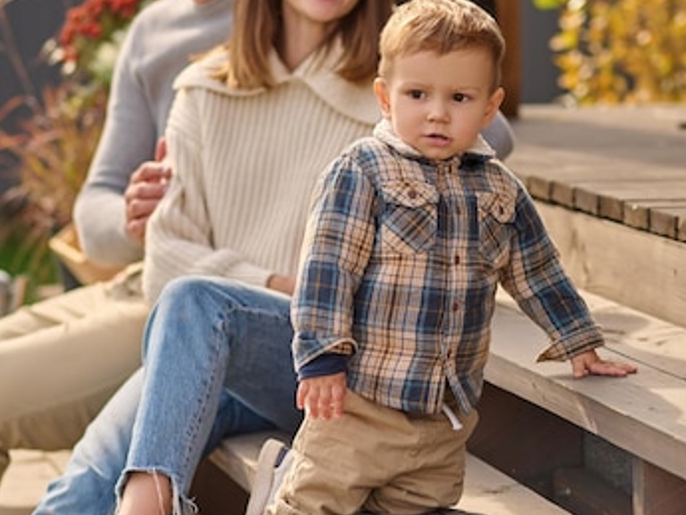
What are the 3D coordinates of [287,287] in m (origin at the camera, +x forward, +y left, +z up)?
(5.42, 0.08, -0.05)

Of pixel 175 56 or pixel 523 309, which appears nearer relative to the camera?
pixel 523 309

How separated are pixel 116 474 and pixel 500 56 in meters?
1.06

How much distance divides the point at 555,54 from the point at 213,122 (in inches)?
388

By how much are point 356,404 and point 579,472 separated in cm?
122

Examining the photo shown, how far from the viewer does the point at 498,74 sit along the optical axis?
15.3ft

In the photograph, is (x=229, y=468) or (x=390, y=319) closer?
(x=390, y=319)

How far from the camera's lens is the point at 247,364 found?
17.4 ft

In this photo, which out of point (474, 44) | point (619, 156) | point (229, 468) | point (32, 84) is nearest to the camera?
point (474, 44)

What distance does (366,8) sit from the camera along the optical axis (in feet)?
18.6

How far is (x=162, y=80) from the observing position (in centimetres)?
661

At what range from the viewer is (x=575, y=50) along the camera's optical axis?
15.1m

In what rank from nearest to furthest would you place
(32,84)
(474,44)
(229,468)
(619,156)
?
(474,44) < (229,468) < (619,156) < (32,84)

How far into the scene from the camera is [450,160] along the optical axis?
4.64 metres

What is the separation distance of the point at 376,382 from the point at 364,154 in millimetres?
295

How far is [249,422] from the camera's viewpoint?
5.75 metres

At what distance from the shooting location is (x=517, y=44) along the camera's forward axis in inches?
391

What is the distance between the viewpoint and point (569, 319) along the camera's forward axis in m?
4.89

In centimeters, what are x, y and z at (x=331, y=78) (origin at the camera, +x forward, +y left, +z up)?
(563, 2, 28)

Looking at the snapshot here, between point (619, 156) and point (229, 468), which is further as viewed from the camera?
point (619, 156)

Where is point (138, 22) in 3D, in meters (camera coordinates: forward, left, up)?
(6.75, 0.38, 0.44)

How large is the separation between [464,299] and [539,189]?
2.11m

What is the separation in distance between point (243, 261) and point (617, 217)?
801 millimetres
